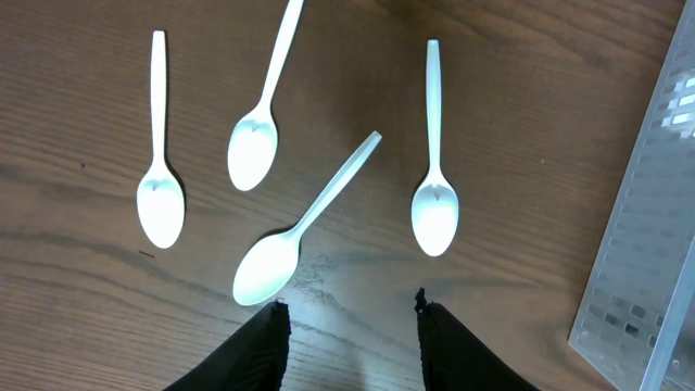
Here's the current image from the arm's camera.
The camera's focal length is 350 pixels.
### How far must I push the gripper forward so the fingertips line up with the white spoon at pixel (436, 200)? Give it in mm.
Around 179 mm.

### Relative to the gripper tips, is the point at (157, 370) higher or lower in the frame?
Lower.

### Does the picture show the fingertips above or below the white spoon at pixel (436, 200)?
Below.

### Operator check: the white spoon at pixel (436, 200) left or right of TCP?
Right.

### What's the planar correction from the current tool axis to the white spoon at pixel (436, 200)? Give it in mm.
Right by 69 mm, down by 54 mm.

